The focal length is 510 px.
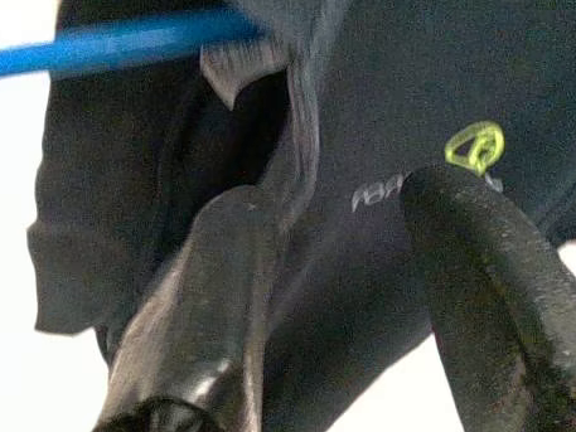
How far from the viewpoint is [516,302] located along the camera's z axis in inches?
2.43

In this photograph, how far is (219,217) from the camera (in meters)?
0.07

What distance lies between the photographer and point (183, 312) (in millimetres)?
60

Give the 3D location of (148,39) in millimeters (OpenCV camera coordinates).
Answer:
(-28, -35, 99)

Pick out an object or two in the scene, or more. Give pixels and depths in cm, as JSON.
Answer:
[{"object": "small yellow-green logo", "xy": [473, 146], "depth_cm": 18.7}]

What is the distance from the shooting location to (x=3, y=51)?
98 mm

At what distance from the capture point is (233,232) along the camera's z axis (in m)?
0.07

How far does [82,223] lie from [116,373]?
0.12m

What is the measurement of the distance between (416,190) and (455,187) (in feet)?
0.04

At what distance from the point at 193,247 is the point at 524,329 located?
0.140ft

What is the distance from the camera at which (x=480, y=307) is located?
0.07 metres

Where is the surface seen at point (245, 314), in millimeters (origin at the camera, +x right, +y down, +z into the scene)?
(-5, 12, 60)

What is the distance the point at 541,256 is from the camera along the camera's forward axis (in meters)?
0.07

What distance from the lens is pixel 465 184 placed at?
85 millimetres

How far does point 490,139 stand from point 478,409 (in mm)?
139
